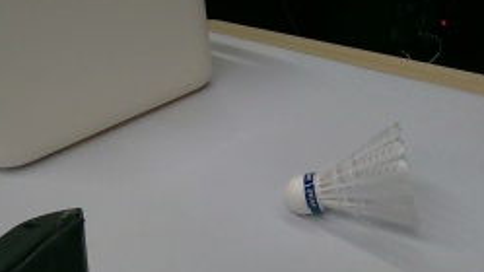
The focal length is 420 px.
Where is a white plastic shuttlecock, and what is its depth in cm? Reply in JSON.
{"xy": [364, 189], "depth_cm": 23.9}
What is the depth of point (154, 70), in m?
0.397
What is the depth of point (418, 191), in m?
0.281
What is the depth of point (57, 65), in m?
0.335
